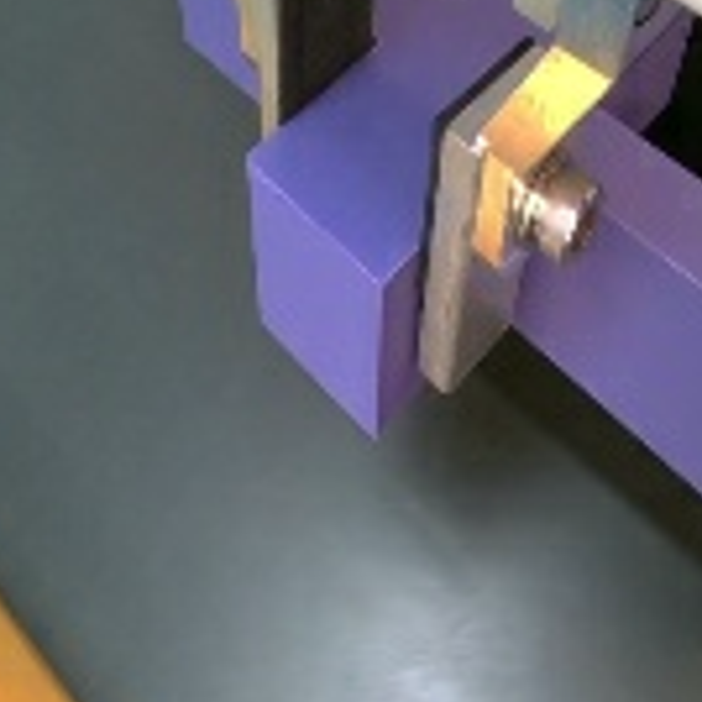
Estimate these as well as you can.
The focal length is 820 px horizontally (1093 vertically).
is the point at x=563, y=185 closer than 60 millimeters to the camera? No.
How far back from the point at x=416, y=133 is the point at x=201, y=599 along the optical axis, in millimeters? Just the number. 70
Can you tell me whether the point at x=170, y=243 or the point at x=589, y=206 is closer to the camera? point at x=589, y=206
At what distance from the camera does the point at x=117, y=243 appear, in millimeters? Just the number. 263
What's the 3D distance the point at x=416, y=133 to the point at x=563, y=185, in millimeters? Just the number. 39
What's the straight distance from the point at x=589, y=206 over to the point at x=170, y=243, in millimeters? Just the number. 163
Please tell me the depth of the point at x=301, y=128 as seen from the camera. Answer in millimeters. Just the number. 155
